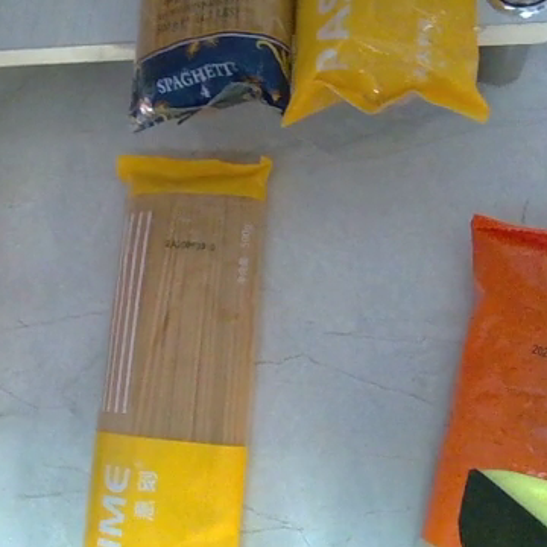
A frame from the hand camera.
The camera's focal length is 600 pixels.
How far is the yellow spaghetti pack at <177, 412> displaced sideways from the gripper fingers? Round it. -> Left by 2 cm.
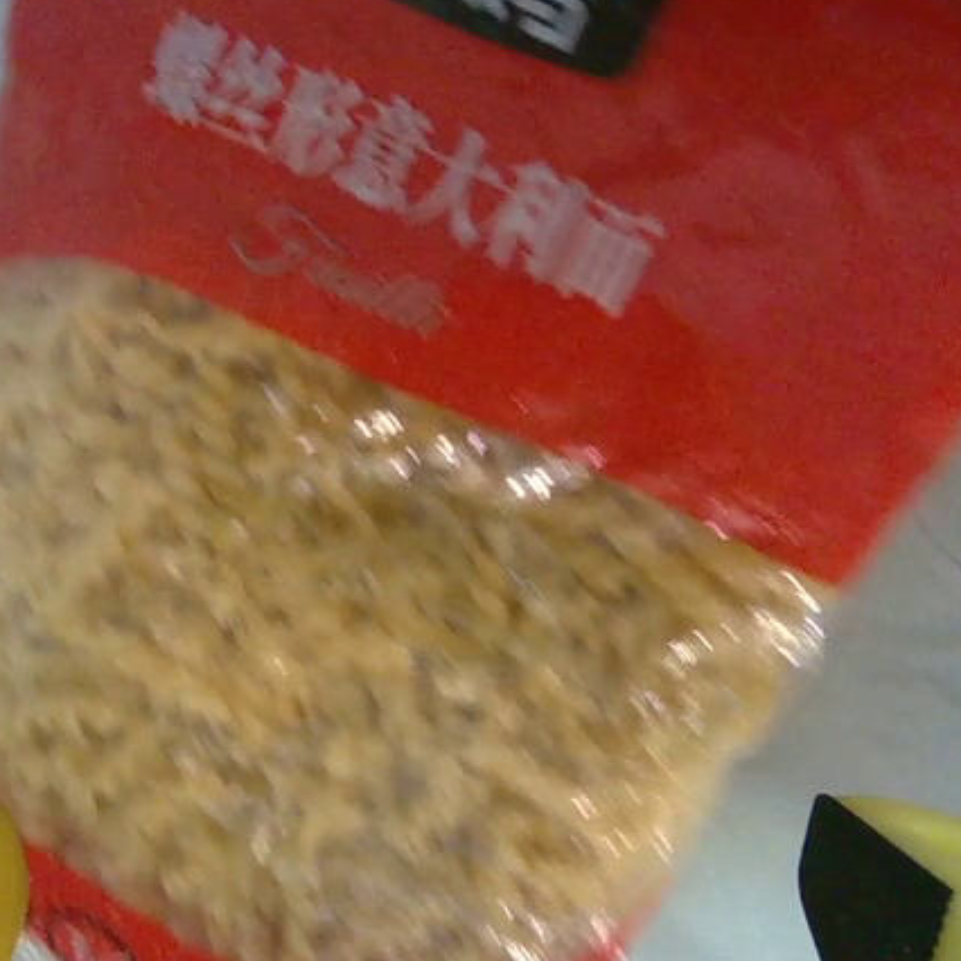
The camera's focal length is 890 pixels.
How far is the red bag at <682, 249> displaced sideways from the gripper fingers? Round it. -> Right by 4 cm.
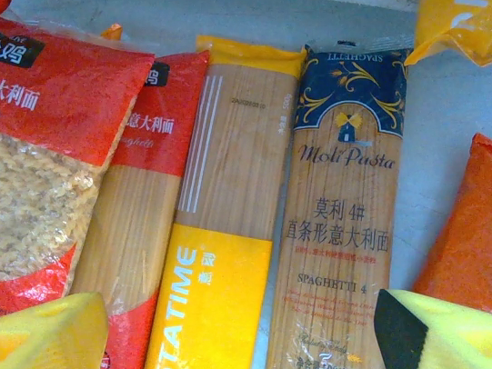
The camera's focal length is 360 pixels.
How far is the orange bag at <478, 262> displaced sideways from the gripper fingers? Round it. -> Right by 15 cm.
